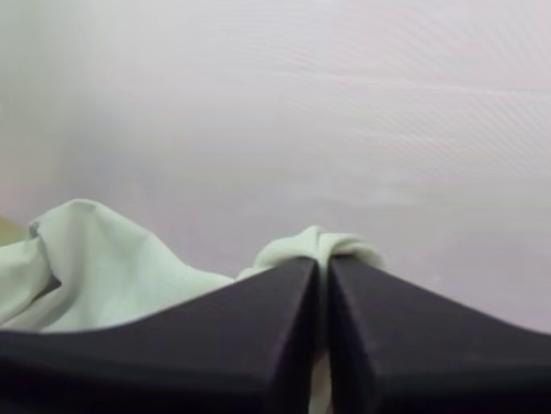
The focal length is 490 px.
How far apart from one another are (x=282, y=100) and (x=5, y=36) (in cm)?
53.6

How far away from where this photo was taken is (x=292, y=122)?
541 mm

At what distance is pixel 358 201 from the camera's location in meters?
0.55

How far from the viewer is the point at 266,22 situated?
1.656 feet

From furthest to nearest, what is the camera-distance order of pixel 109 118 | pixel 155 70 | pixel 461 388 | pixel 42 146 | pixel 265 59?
pixel 42 146 > pixel 109 118 > pixel 155 70 > pixel 265 59 > pixel 461 388

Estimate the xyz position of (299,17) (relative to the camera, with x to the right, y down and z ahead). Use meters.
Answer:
(0.023, -0.196, 0.486)

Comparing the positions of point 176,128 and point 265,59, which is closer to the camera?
point 265,59

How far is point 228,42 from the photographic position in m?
0.54

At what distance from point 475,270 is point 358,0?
1.039ft

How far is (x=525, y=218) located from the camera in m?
0.47

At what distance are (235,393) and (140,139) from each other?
0.65m

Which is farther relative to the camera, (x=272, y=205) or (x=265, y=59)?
(x=272, y=205)

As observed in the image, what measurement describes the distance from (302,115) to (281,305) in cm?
47.8

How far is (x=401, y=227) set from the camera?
53.4 centimetres

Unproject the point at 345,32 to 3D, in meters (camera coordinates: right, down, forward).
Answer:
(0.070, -0.176, 0.471)

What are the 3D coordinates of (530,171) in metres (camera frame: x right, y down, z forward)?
(0.253, -0.030, 0.444)

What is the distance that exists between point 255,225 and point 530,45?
1.268 feet

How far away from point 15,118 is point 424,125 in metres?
0.69

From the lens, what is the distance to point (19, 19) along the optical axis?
684 millimetres

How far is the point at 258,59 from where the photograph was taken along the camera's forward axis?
1.728 feet

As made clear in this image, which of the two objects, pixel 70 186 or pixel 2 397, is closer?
pixel 2 397

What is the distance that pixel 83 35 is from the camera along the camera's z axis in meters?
0.63

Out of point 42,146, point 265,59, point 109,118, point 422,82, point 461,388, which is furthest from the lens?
point 42,146
